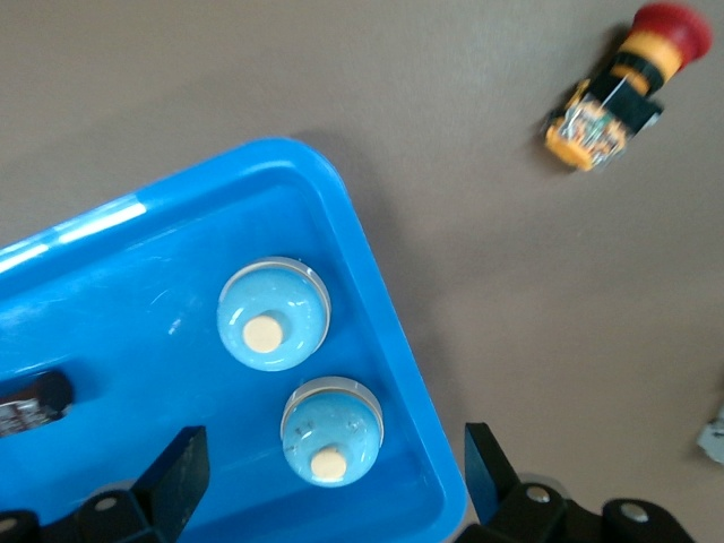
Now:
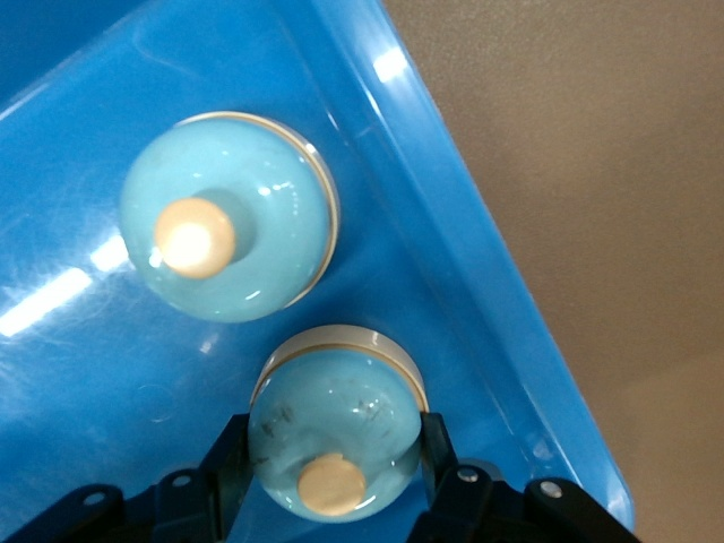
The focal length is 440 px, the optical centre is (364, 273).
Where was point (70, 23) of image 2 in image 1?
[208, 207]
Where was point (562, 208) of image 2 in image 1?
[450, 325]
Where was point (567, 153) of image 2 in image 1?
[455, 297]
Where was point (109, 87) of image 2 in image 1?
[215, 232]
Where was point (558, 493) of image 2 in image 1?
on the gripper
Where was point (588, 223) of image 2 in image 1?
[464, 334]
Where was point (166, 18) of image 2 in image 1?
[254, 205]
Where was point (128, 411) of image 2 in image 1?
[184, 407]
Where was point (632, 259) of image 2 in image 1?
[486, 356]
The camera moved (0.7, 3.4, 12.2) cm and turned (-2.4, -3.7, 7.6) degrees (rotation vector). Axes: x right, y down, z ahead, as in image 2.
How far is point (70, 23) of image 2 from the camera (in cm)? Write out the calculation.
Match in image 1: (208, 207)
Lens distortion: small
Corrected for the turn = (208, 207) rotated by (2.4, 3.7, -7.6) degrees = (230, 209)
Parallax in y = 209 − 23 = 186 px
Pixels from centre = 209 − 273 = -64 px
Depth = (focal length × move down − pixels from centre × move ahead) ÷ parallax = (440 × 3.4 − (-64) × 12.2) ÷ 186 = (1496 − (-780.8)) ÷ 186 = 2276.8 ÷ 186 = 12.2 cm
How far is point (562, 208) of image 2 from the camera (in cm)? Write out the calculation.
Match in image 1: (450, 325)
Lens distortion: small
Corrected for the turn = (450, 325) rotated by (2.4, 3.7, -7.6) degrees = (484, 293)
Parallax in y = 293 − 208 = 85 px
Pixels from centre = 293 − 273 = 20 px
Depth = (focal length × move down − pixels from centre × move ahead) ÷ parallax = (440 × 3.4 − 20 × 12.2) ÷ 85 = (1496 − 244) ÷ 85 = 1252 ÷ 85 = 14.7 cm
